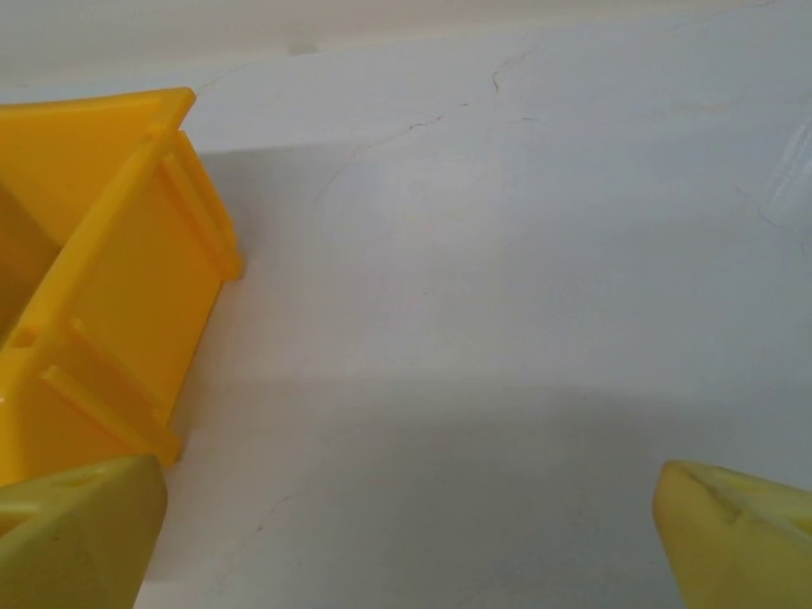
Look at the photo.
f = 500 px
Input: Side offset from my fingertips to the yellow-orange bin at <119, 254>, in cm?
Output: I need to move sideways to line up with the yellow-orange bin at <119, 254>, and the move is 9.0 centimeters to the left.
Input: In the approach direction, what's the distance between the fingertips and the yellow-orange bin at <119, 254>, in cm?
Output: The approach depth from the fingertips to the yellow-orange bin at <119, 254> is about 7.5 centimeters.
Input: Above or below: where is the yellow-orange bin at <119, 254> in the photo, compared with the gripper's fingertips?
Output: In the photo, the yellow-orange bin at <119, 254> is above the gripper's fingertips.
